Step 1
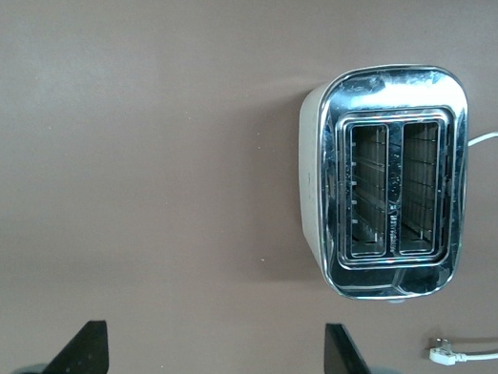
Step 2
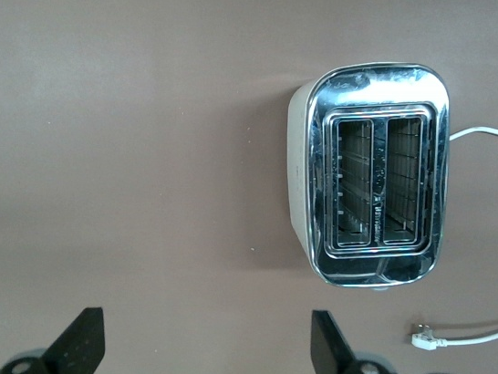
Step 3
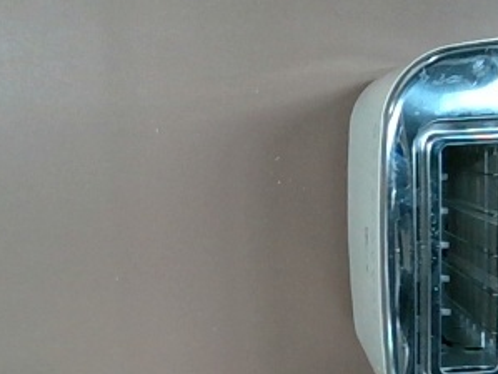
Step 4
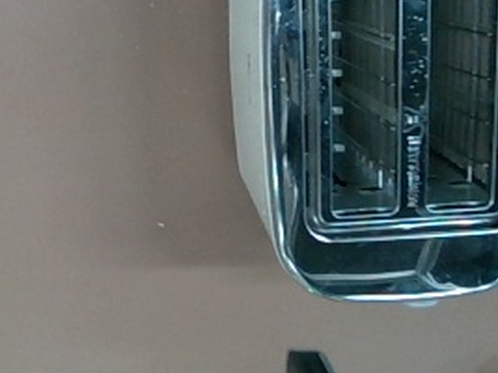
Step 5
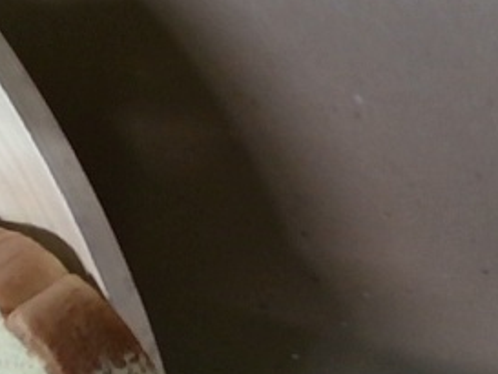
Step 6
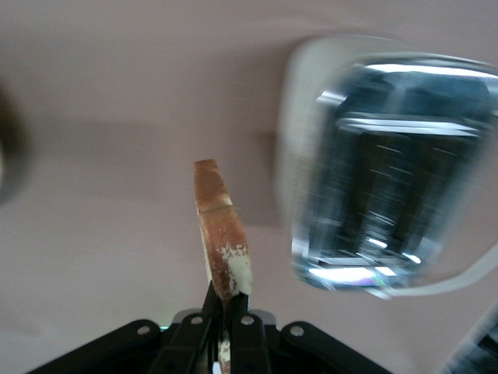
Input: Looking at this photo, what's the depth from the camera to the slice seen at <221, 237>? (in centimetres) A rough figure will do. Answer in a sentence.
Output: The picture puts the slice seen at <221, 237> at a depth of 14cm.
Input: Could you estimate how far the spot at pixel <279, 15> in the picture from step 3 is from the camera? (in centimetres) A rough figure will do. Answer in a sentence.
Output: The camera is separated from the spot at pixel <279, 15> in the picture from step 3 by 55cm.
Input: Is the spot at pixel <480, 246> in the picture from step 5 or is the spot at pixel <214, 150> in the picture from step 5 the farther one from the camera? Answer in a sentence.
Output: Between the spot at pixel <214, 150> in the picture from step 5 and the spot at pixel <480, 246> in the picture from step 5, the one that lies farther from the camera is the spot at pixel <214, 150> in the picture from step 5.
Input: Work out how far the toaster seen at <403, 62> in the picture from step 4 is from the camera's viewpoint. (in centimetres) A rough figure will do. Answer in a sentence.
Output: Relative to the camera, the toaster seen at <403, 62> in the picture from step 4 sits at a depth of 39cm.
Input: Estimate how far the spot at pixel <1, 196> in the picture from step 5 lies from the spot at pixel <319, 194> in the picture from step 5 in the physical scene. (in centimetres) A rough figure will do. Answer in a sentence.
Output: Taking depth into account, the spot at pixel <319, 194> in the picture from step 5 and the spot at pixel <1, 196> in the picture from step 5 are 9cm apart.
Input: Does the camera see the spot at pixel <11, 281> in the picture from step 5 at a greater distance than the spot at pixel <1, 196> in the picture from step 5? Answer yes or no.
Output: No
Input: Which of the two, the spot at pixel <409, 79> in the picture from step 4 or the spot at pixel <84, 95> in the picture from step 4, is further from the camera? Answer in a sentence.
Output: From the camera's viewpoint, the farther of the spot at pixel <409, 79> in the picture from step 4 and the spot at pixel <84, 95> in the picture from step 4 is the spot at pixel <84, 95> in the picture from step 4.
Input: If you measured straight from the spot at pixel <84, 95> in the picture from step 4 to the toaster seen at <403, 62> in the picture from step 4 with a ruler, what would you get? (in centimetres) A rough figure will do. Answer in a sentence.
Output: The real-world distance between the spot at pixel <84, 95> in the picture from step 4 and the toaster seen at <403, 62> in the picture from step 4 is approximately 26cm.
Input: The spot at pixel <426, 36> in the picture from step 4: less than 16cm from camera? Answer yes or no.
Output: No
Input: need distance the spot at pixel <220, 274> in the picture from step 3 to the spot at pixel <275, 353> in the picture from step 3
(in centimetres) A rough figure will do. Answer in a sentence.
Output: The distance from the spot at pixel <220, 274> in the picture from step 3 to the spot at pixel <275, 353> in the picture from step 3 is 9cm.
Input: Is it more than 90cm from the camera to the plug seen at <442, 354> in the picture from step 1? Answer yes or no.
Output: No
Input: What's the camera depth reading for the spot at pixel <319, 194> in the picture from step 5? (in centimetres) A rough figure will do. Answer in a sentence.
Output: From where the picture was taken, the spot at pixel <319, 194> in the picture from step 5 is about 17cm away.
